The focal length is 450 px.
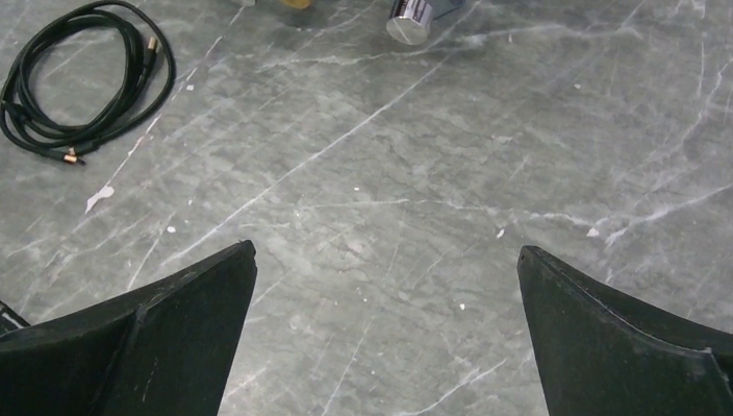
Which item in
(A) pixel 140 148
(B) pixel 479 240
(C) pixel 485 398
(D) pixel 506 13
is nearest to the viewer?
(C) pixel 485 398

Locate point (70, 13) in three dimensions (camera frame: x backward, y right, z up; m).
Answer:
(-0.489, -0.309, 0.204)

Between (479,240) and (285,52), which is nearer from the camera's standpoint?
(479,240)

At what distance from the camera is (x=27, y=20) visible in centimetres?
51.5

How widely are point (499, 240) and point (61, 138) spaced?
1.390ft

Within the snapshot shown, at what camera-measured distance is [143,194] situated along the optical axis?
43.5cm

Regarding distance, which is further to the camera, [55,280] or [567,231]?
[55,280]

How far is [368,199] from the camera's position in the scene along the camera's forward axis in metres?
0.40

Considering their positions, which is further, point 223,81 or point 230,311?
point 223,81

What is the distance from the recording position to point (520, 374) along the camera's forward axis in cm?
34.0

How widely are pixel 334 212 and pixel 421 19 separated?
173 mm

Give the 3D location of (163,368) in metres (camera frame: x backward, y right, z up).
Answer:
(-0.099, -0.042, -0.034)

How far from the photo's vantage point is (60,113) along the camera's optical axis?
47.4 centimetres

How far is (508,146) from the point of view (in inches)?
15.23

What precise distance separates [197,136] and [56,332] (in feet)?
1.27

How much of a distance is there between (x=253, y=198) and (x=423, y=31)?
0.21m

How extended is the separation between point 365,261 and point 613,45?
0.30m

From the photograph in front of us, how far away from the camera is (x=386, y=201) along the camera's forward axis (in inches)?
15.47

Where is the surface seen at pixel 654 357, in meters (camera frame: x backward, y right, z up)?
(-0.066, 0.044, -0.023)

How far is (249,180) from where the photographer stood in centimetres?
42.0

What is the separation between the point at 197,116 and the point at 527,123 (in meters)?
0.31

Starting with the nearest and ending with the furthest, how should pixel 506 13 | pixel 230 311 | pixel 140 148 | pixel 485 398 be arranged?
1. pixel 230 311
2. pixel 485 398
3. pixel 506 13
4. pixel 140 148

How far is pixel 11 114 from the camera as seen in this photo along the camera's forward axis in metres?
0.47
